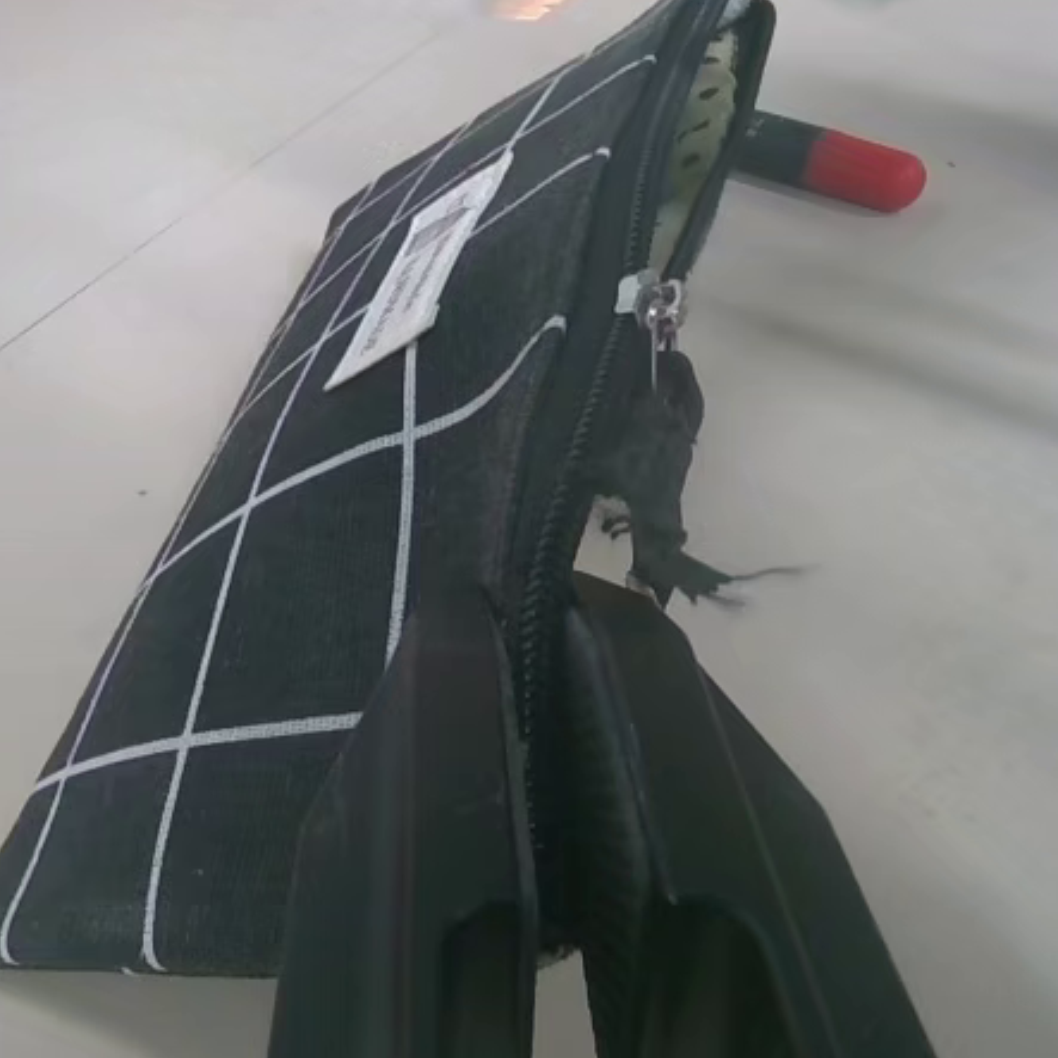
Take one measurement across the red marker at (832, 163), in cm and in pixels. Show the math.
True size ≈ 1.9 cm
Edge pixels: (824, 196), (841, 131)
Apparent size = √((841 - 824)² + (196 - 131)²) = 67 px
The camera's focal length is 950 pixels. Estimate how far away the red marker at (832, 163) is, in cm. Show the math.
Depth = focal length · true size / apparent size = 950 · 1.9 / 67 = 26.9 cm
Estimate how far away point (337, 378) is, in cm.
17.1
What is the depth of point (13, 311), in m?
0.288
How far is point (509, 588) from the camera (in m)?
0.088
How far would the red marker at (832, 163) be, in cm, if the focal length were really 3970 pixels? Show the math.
Depth = focal length · true size / apparent size = 3970 · 1.9 / 67 = 112.6 cm
